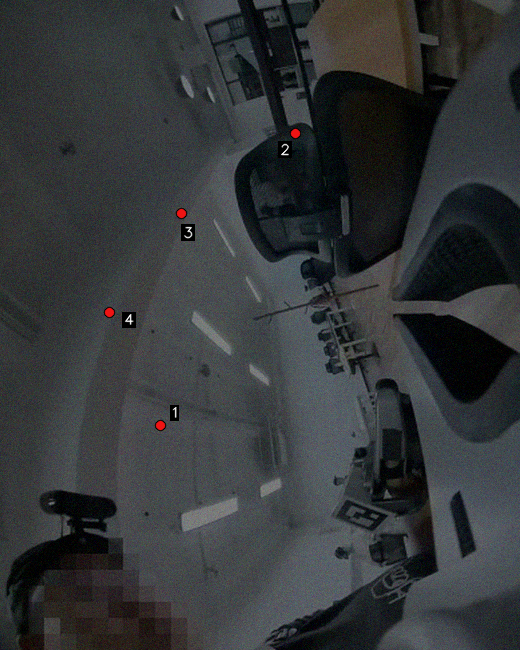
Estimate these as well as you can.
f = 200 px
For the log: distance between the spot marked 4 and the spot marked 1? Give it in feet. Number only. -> 6.9
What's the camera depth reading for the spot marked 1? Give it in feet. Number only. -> 8.4
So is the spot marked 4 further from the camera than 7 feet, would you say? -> no
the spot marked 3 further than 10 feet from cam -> no
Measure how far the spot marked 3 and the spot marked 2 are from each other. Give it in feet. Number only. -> 6.8
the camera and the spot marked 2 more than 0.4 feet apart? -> yes
